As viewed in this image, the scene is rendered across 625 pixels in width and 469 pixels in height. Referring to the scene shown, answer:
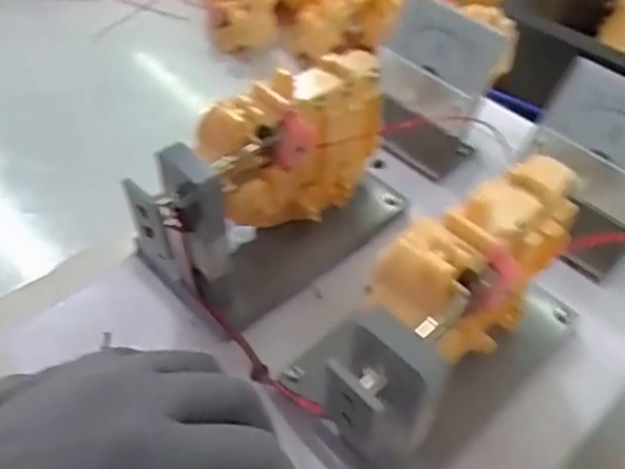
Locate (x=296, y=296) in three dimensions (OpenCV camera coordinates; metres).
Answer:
(-0.007, 0.028, 0.288)

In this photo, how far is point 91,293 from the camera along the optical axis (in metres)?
0.280

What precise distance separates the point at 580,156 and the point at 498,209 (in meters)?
0.102

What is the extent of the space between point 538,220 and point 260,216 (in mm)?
113

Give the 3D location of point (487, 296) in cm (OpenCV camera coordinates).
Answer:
(5.7, 2.0, 20.4)

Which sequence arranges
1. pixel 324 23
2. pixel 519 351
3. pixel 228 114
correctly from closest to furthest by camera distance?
pixel 228 114 → pixel 519 351 → pixel 324 23

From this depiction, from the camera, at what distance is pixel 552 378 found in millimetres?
262

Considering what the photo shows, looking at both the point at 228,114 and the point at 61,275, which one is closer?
the point at 228,114

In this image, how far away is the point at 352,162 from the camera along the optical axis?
300 millimetres

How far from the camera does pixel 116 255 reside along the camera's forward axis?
0.294 m

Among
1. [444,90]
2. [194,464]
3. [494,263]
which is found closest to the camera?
[194,464]

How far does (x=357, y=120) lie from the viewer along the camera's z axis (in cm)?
28.8

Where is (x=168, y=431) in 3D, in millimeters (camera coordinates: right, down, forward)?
(-41, 56, 178)

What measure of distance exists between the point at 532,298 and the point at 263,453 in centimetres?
14.3

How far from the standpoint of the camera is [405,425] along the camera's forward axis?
187 mm

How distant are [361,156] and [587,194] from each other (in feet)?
0.347

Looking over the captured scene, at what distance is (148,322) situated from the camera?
272mm

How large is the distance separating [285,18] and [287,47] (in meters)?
0.023

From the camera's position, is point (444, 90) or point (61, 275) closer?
point (61, 275)

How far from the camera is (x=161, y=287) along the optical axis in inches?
11.01

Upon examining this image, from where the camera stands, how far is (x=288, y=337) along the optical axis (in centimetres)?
27.0

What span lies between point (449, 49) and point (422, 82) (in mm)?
23

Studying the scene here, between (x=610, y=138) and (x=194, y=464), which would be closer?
(x=194, y=464)
